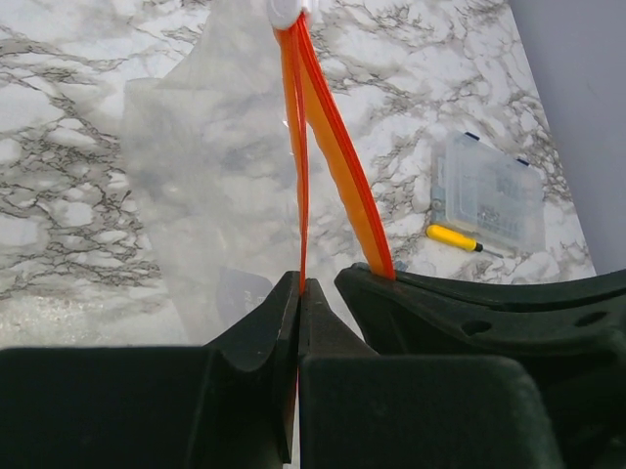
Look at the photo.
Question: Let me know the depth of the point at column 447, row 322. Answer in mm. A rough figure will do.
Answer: About 126 mm.

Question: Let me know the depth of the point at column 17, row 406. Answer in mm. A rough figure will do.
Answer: About 31 mm.

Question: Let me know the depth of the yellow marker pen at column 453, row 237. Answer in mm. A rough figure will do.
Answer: About 523 mm.

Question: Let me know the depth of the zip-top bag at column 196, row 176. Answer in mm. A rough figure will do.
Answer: About 377 mm.

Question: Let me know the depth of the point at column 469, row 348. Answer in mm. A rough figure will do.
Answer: About 118 mm.

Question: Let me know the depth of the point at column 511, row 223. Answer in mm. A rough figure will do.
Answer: About 579 mm.

